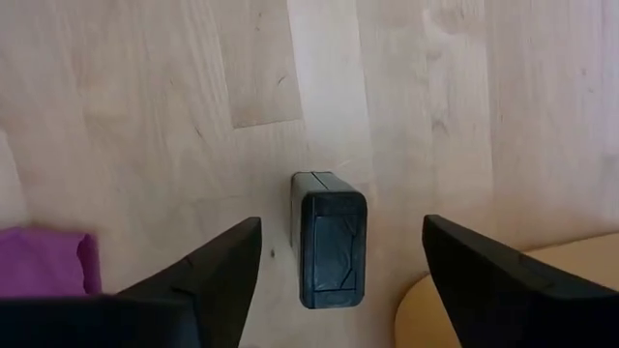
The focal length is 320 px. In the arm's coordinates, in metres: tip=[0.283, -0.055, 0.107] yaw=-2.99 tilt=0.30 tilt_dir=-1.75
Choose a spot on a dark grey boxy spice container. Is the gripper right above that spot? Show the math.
Dark grey boxy spice container: at (329, 237)
Going straight down, the gripper lands at: (329, 214)
Error right in the image ≈ 0.000 m
Error up in the image ≈ -0.010 m
Image right, in the arm's axes = (cos(yaw), sin(yaw)) = (cos(-2.99), sin(-2.99)) = (-0.989, -0.151)
Image up, in the arm's axes = (-sin(yaw), cos(yaw)) = (0.151, -0.989)
Move = error right × image right + error up × image up = 0.000 × (-0.989, -0.151) + (-0.010) × (0.151, -0.989) = (-0.002, 0.010) m
Goal = tip + move = (0.283, -0.055) + (-0.002, 0.010) = (0.281, -0.045) m
Length of the move = √((-0.002)² + 0.010²) = 0.010 m
Lined up (within 0.02 m)? 0.010 < 0.02, so yes
